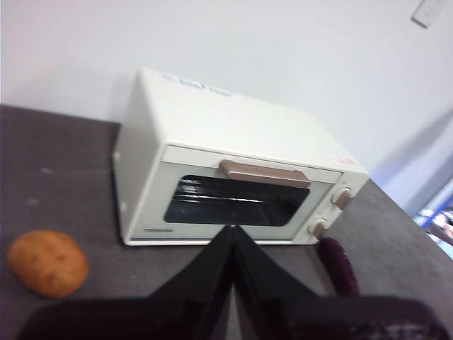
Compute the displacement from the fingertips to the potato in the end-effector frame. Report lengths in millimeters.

Left by 200mm / down by 146mm / forward by 189mm

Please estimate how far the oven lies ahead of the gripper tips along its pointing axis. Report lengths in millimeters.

254mm

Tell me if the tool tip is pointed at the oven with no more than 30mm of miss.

Nope

